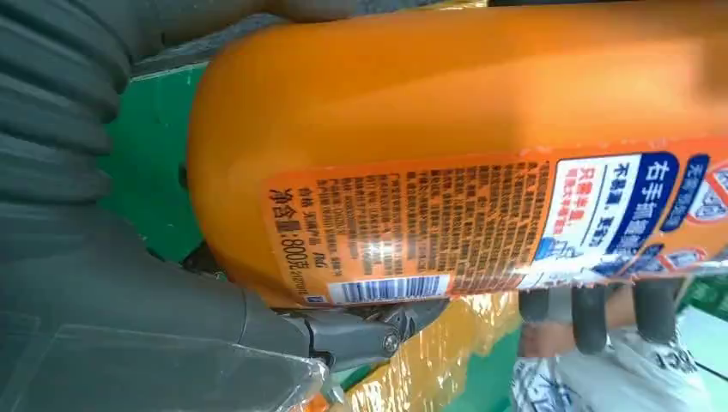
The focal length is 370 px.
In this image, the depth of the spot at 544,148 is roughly 80 mm.
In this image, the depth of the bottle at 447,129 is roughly 80 mm.
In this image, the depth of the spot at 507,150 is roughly 81 mm.
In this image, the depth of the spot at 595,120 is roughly 79 mm.
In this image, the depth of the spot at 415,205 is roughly 87 mm.
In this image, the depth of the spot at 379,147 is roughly 81 mm.
